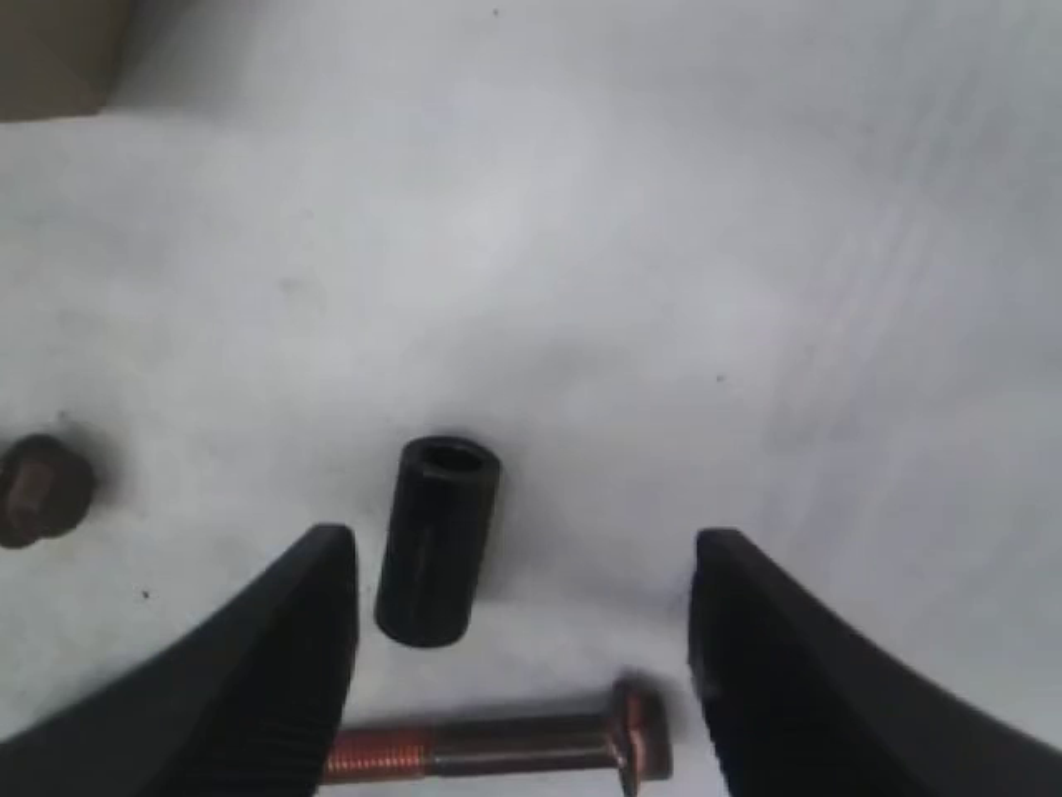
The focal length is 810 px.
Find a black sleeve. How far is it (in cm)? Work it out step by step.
Pixel: (435, 538)
Edges: (419, 648), (455, 437)
Apparent span = √((455 - 419)² + (648 - 437)²) = 214 px
Physical span ≈ 3.9 cm
Distance = focal length × physical span / apparent span = 810 × 3.9 / 214 = 14.8 cm
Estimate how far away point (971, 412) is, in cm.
14.8
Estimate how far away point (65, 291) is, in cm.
14.9
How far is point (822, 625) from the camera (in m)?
0.090
